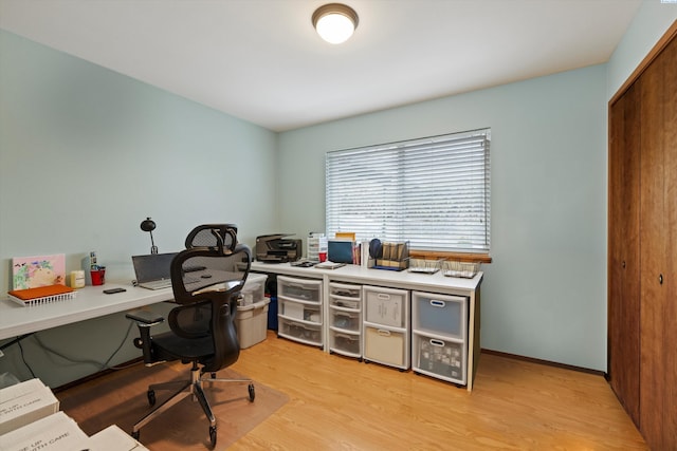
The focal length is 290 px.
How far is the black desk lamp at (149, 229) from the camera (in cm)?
239.1
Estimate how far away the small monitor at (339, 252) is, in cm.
321.5
